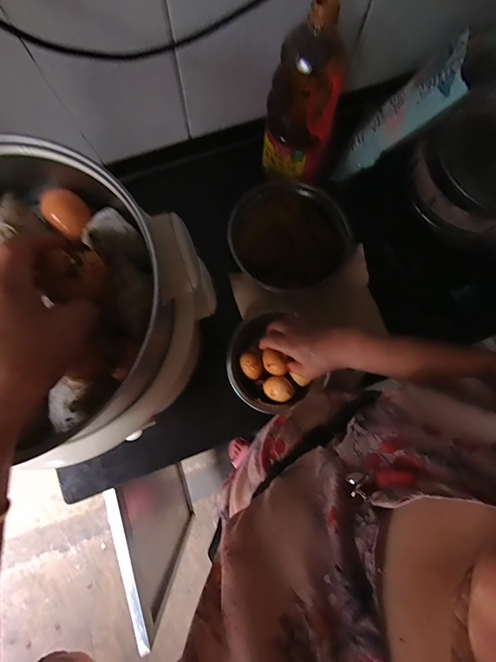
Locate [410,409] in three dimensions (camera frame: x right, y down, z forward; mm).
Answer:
(151, 73, 300)

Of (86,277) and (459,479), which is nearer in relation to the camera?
(459,479)

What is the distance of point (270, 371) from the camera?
20.90 inches

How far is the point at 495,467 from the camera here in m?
0.22

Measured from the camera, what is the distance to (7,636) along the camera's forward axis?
1.11 metres

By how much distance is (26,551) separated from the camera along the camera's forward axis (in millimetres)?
1183

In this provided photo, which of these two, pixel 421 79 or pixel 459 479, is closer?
pixel 459 479

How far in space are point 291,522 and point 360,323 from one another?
420 millimetres

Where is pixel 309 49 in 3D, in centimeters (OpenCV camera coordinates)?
(7.8, -35.6, 40.9)

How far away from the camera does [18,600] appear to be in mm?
1154

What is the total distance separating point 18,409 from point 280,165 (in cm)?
54.0

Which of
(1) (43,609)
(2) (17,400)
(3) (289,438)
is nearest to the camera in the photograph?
(2) (17,400)

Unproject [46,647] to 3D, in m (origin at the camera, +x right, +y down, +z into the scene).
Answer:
(-0.706, 1.108, 1.134)

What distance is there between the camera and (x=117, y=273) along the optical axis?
279 millimetres

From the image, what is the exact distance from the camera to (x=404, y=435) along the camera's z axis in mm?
269

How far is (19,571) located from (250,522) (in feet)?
4.62

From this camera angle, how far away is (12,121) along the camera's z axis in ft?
1.64

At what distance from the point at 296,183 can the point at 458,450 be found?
0.49 m

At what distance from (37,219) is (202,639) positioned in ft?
1.21

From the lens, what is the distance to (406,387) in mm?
327

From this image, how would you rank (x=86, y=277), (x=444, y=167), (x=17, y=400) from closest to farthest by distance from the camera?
(x=17, y=400) → (x=86, y=277) → (x=444, y=167)

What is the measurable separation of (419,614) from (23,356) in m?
0.26

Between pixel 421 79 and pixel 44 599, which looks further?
pixel 44 599
